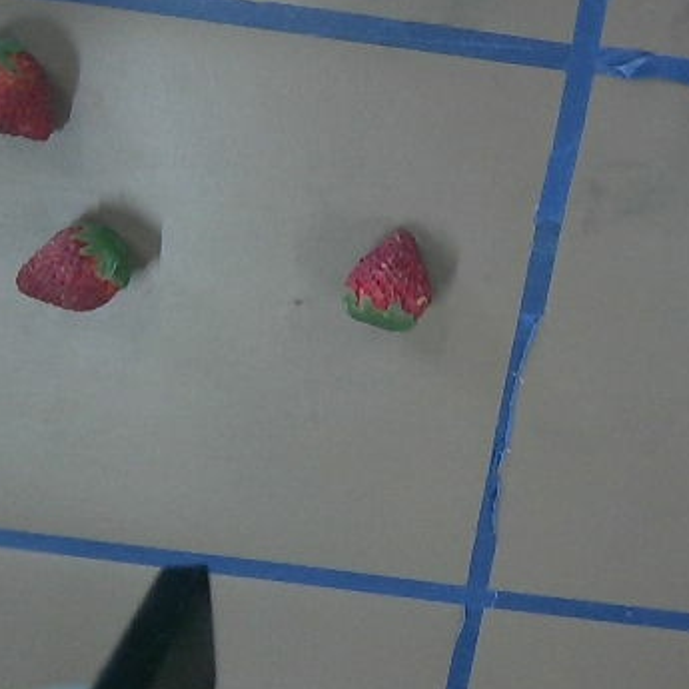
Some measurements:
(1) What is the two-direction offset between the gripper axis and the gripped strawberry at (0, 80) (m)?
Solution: 0.15 m to the left, then 0.10 m up
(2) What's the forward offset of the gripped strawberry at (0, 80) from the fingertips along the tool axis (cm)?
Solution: 16 cm
